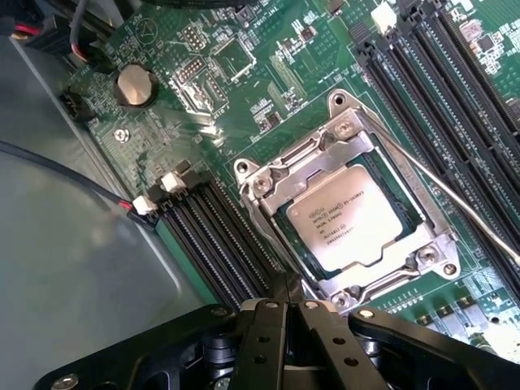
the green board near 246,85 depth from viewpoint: 157 millimeters
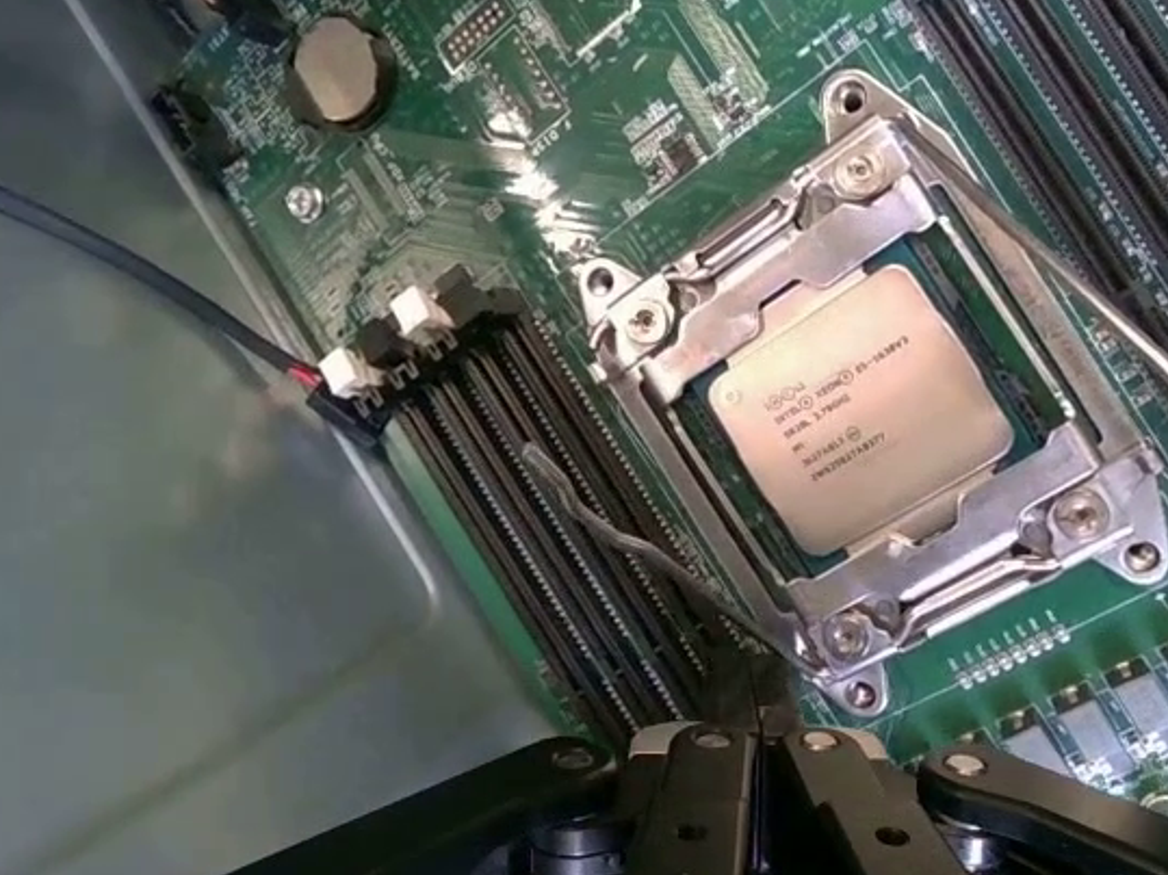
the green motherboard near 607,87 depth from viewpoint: 162 millimeters
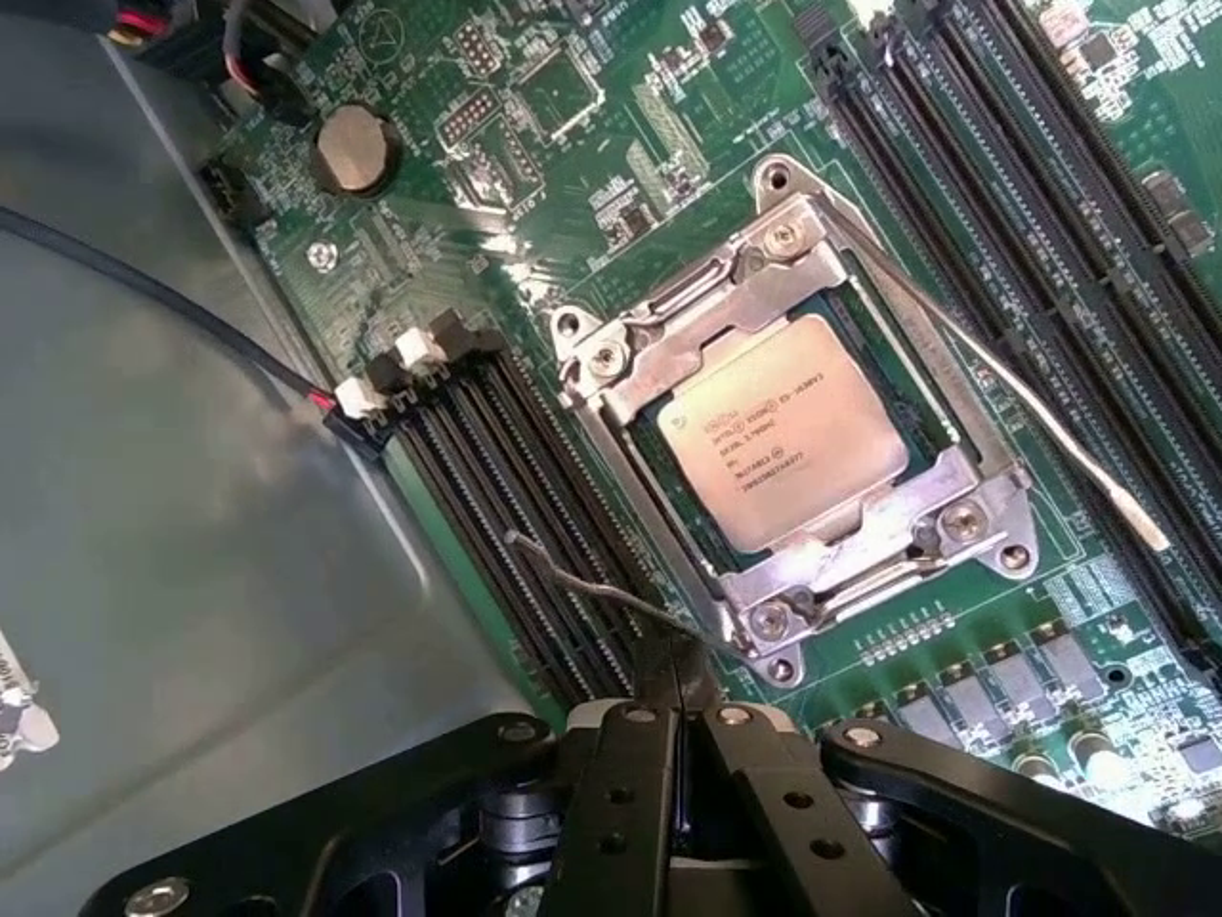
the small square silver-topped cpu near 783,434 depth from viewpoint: 162 millimeters
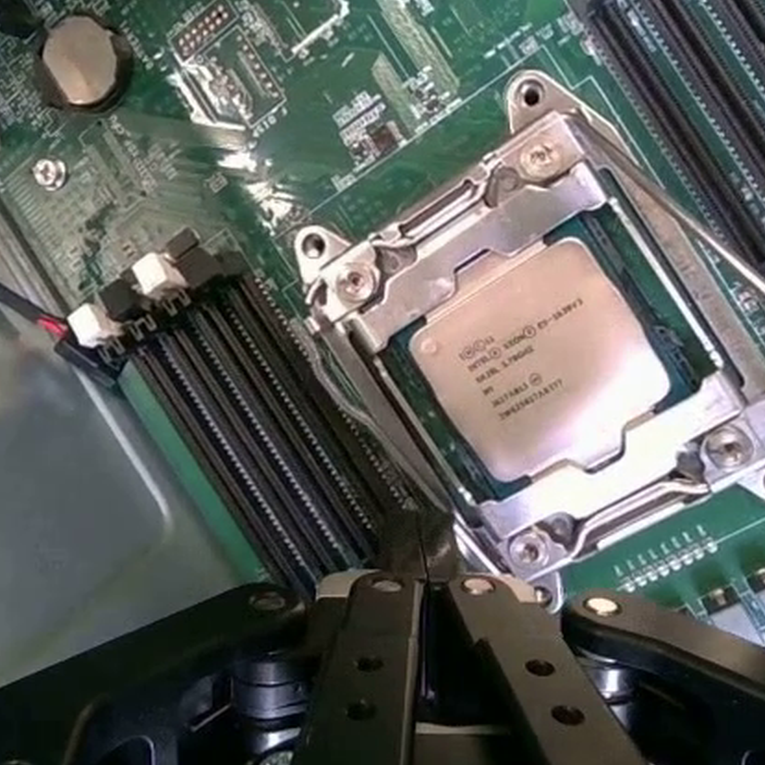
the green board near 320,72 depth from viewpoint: 161 millimeters
